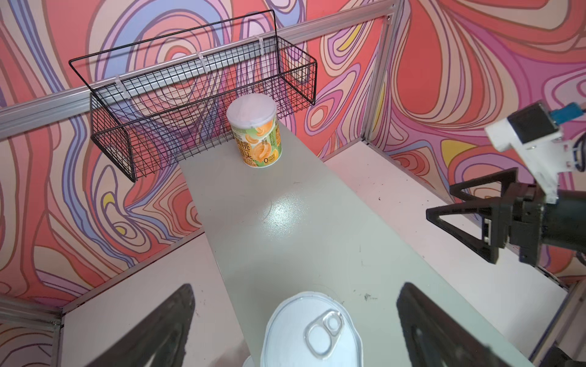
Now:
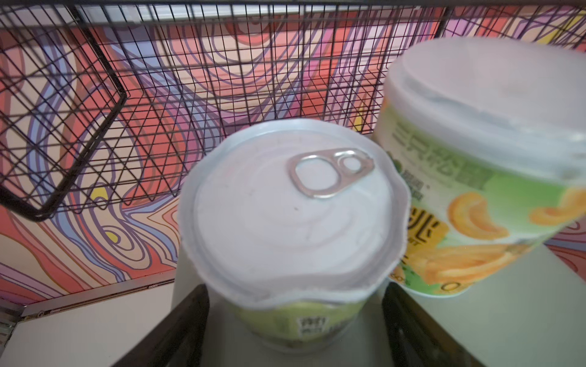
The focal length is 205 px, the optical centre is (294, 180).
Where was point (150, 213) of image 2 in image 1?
[144, 205]
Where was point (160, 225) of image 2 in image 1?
[153, 213]
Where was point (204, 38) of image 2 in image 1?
[160, 92]
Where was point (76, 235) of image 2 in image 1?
[96, 235]
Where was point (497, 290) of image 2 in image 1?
[286, 158]
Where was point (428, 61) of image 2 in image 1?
[237, 106]
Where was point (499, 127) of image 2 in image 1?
[244, 120]
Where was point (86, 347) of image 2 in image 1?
[126, 305]
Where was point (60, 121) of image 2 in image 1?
[82, 158]
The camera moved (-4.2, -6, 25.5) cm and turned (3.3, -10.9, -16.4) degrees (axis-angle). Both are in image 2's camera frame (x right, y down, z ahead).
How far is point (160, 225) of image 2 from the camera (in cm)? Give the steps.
In image 1: (153, 213)
Lens distortion: small
With the camera's turn undone = (153, 213) rotated by (-3.3, 10.9, 16.4) degrees = (199, 189)
Shift in x = 199 − 160 = 39 px
Pixels from centre = 199 − 294 = -95 px
Depth = (focal length × move right − pixels from centre × move ahead) / shift = (205 × (-4.2) − (-95) × 25.5) / 39 = (-861 − (-2422.5)) / 39 = 1561.5 / 39 = 40.0 cm
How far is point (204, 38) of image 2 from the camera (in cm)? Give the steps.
In image 1: (160, 92)
Lens distortion: small, but non-square pixels can throw off triangulation
Estimated depth ≈ 23.6 cm
